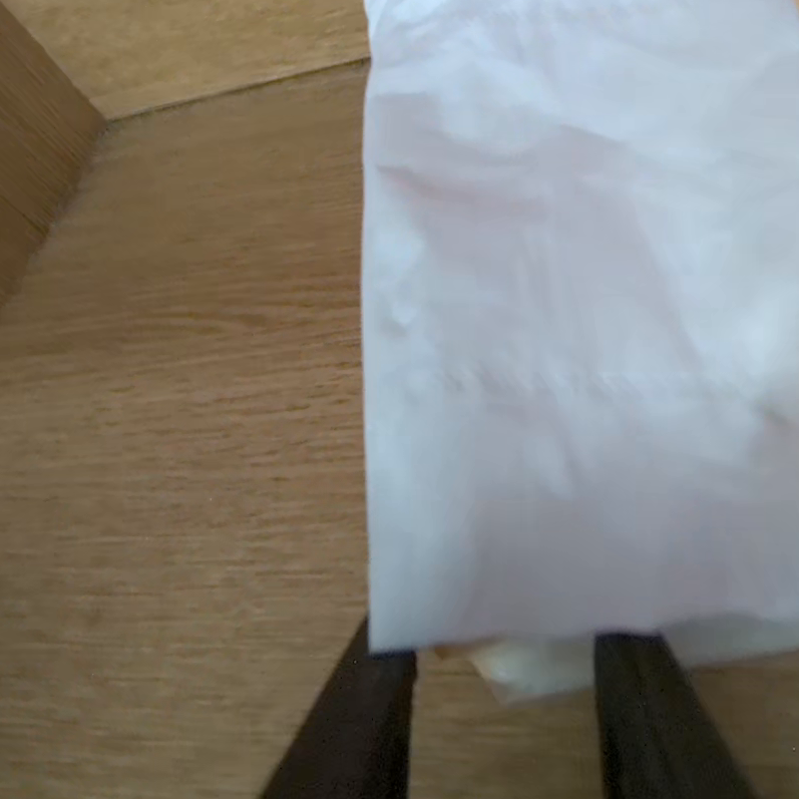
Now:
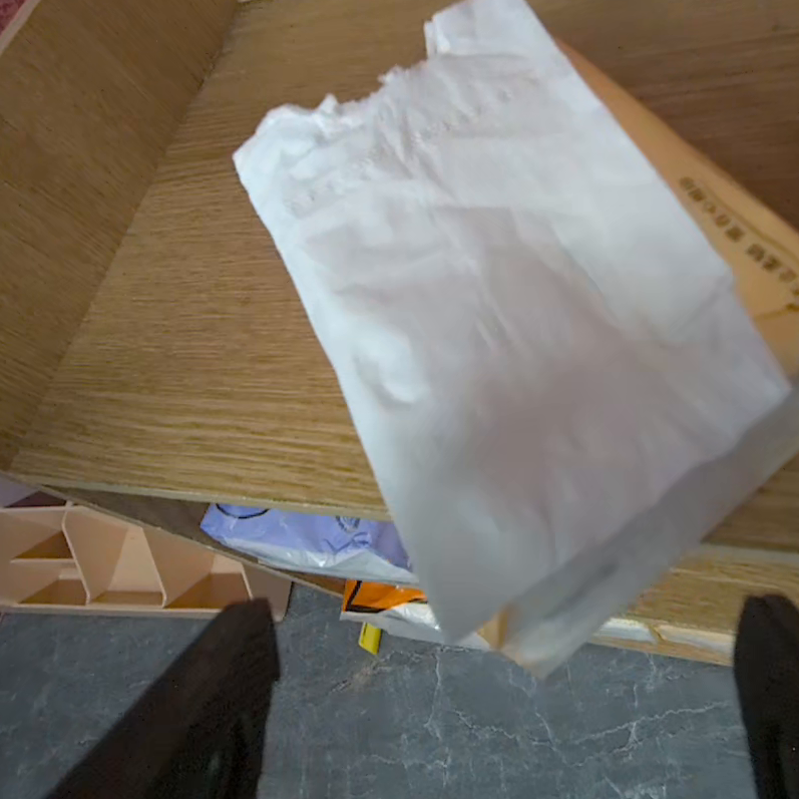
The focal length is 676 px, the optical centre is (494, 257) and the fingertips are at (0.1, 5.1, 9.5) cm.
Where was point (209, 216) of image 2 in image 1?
[42, 451]
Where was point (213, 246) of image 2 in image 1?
[46, 507]
